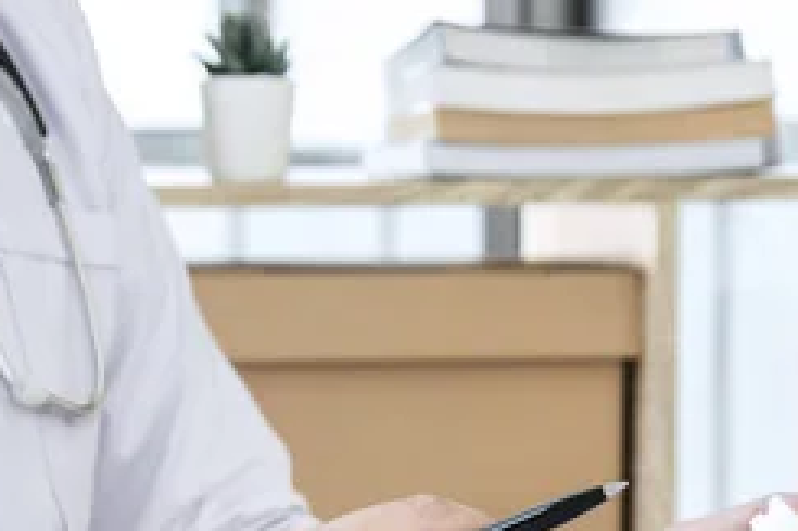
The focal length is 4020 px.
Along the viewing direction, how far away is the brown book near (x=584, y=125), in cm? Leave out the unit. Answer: 253.4
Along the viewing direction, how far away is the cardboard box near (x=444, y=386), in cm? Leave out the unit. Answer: 251.3
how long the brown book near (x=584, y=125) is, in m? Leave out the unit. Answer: 0.243
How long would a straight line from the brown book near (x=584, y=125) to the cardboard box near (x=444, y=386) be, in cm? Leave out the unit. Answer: 18.9
